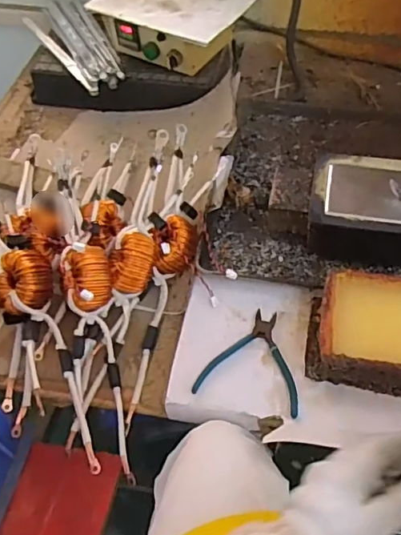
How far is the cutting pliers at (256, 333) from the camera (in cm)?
65.6
